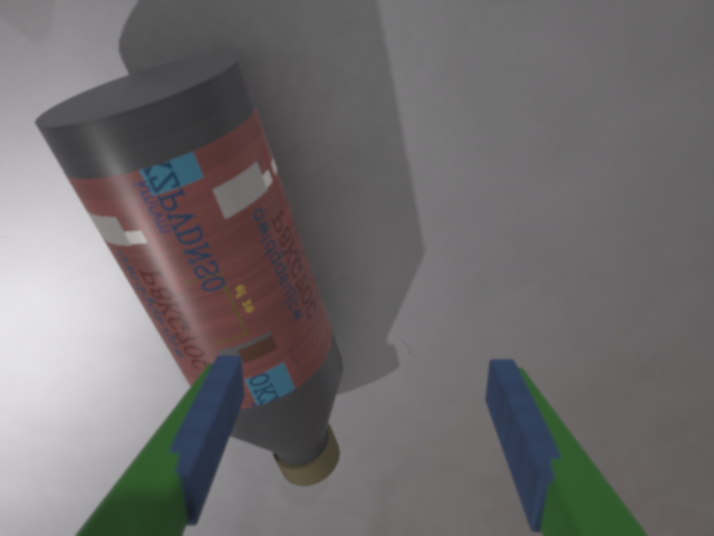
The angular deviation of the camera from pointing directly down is 33°.
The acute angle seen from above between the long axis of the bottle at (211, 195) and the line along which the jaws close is 77°.
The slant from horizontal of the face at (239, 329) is 12°.
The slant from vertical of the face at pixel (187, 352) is 62°.
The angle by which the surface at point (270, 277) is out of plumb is 47°.
